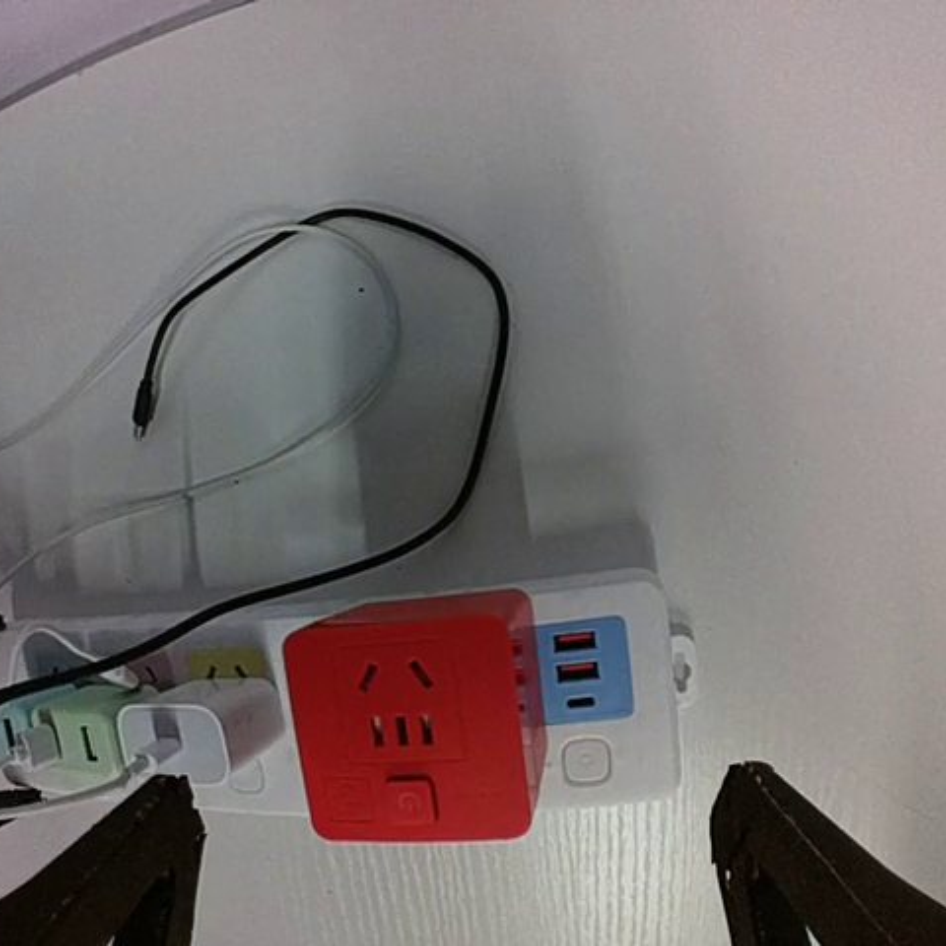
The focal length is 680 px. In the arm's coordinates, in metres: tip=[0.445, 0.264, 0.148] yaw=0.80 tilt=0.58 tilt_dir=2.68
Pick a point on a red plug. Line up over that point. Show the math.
Red plug: at (416, 694)
Going straight down, the gripper lands at: (508, 715)
Gap right in the image: about -0.021 m
Gap up in the image: about 0.005 m
Image right, in the arm's axes = (cos(yaw), sin(yaw)) = (cos(0.80), sin(0.80)) = (0.697, 0.717)
Image up, in the arm's axes = (-sin(yaw), cos(yaw)) = (-0.717, 0.697)
Move = gap right * image right + gap up * image up = -0.021 * (0.697, 0.717) + 0.005 * (-0.717, 0.697) = (-0.018, -0.012) m
Target = tip + move = (0.445, 0.264) + (-0.018, -0.012) = (0.427, 0.252) m
Distance to move = sqrt((-0.018)^2 + (-0.012)^2) = 0.022 m
Lined up already (within 0.02 m)? 0.022 >= 0.02, so no
